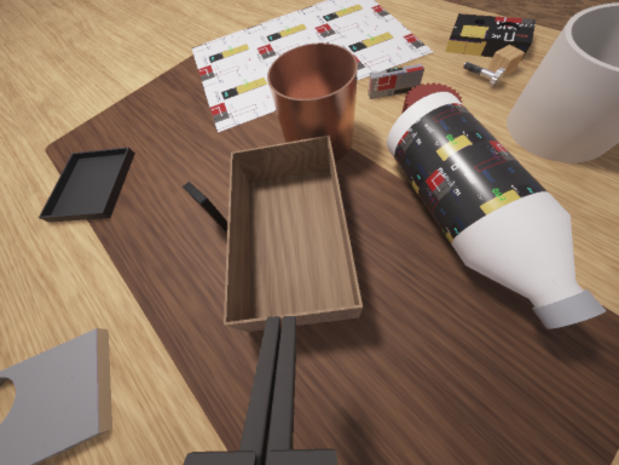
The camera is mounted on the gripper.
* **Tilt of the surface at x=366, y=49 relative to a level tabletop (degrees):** 0
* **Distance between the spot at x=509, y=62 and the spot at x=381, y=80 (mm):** 141
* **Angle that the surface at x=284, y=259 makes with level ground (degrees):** 0
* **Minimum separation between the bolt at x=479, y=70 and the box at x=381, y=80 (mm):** 55
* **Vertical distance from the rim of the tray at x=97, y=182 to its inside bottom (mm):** 9
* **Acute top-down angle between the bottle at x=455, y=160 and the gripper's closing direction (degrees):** 72
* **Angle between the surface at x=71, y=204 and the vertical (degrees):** 90
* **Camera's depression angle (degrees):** 63
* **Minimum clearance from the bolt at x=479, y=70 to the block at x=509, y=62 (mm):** 7
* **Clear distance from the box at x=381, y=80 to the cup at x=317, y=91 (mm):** 47
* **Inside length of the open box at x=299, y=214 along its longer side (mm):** 147
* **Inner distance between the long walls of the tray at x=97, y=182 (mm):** 73
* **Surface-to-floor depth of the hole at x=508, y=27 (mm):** 4
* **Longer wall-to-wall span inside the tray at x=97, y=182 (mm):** 88
